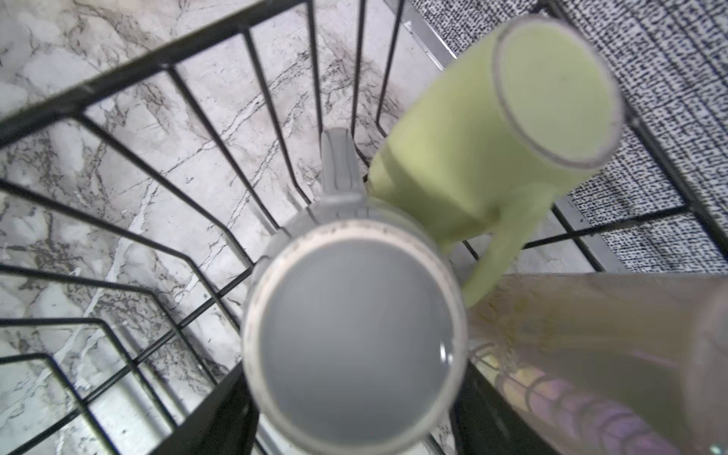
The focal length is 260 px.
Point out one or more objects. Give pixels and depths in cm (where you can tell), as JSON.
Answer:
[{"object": "light green mug", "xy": [473, 157], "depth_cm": 9.1}, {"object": "grey mug", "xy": [354, 346]}]

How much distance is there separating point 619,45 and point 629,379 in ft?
0.65

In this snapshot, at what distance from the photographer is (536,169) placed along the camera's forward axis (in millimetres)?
83

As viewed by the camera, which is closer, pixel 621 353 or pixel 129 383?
pixel 621 353

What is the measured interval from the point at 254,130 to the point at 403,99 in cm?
13.5

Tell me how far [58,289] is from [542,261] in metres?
0.36

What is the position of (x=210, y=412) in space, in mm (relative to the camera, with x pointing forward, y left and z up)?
(65, 37, -46)

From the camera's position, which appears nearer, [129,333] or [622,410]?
[622,410]

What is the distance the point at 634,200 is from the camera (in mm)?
207

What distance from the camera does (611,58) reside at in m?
0.17

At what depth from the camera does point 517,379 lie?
12.1 cm

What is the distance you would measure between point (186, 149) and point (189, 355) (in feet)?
0.43

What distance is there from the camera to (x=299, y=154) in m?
0.20

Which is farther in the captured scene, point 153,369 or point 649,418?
point 153,369

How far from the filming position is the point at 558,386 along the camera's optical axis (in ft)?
0.34

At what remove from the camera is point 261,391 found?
62 mm

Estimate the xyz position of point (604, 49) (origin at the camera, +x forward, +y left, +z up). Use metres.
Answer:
(0.174, -0.172, 0.109)

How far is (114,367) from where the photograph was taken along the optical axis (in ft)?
0.51
